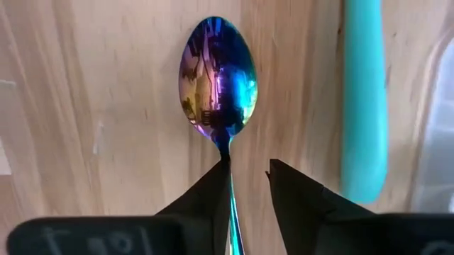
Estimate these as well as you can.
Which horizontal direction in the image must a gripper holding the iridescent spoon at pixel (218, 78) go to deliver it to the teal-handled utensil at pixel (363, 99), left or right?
Right
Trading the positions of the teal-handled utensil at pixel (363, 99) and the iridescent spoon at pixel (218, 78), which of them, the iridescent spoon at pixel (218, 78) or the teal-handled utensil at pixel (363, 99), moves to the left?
The teal-handled utensil
